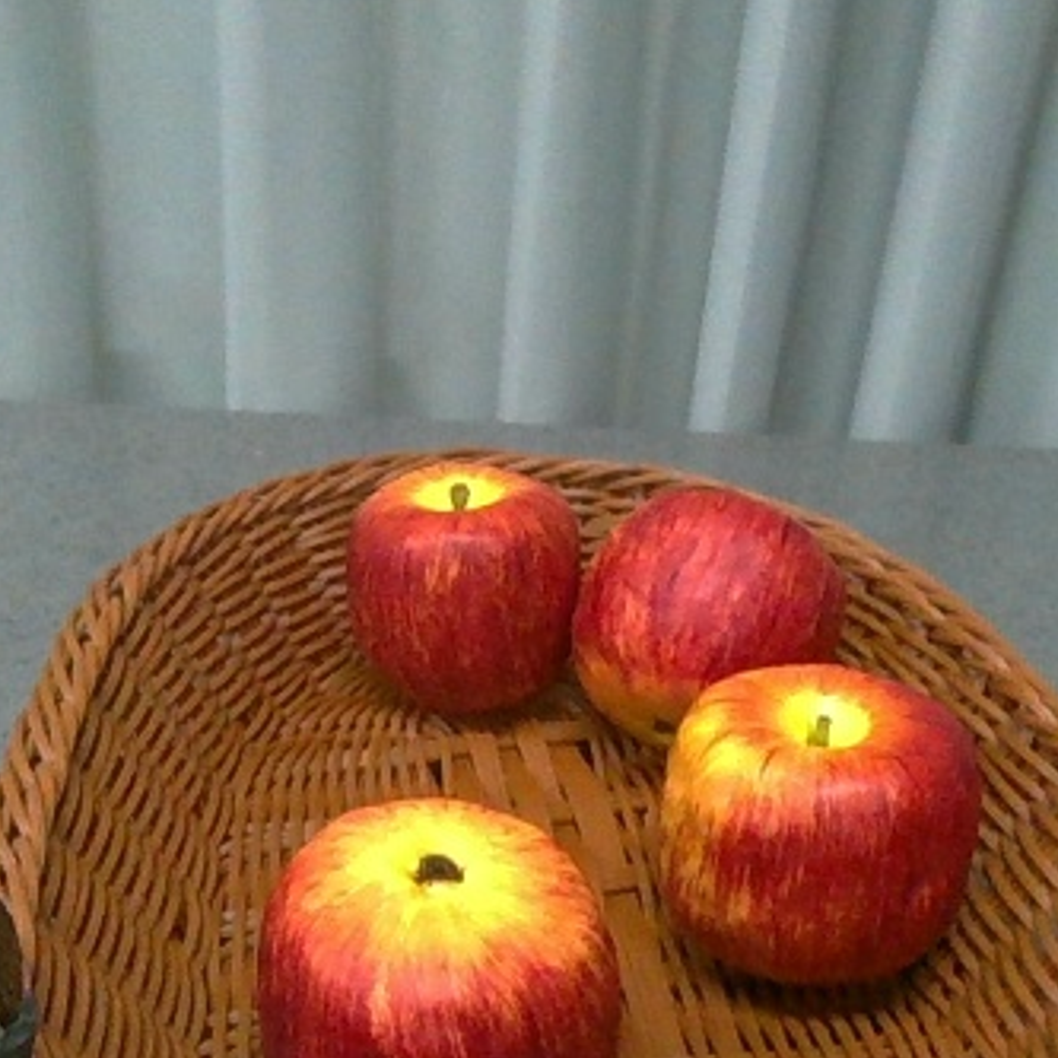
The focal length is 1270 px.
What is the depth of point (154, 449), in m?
0.61
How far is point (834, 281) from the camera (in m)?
0.65
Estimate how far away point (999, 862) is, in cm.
28.8
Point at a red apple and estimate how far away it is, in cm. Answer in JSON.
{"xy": [440, 980], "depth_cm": 21.0}
